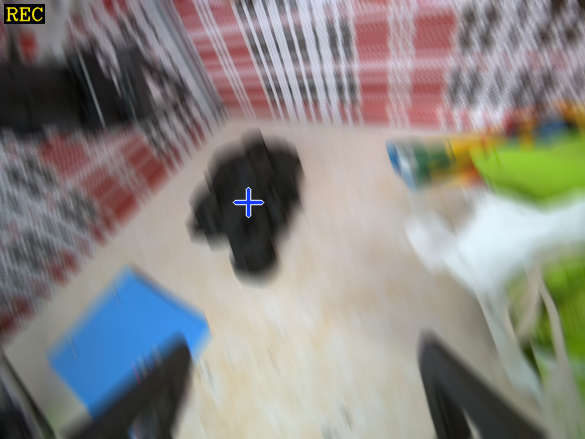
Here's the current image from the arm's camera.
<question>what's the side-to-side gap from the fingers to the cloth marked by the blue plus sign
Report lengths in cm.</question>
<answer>left by 9.7</answer>
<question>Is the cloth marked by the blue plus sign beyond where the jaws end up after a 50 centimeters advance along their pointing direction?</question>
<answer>No.</answer>
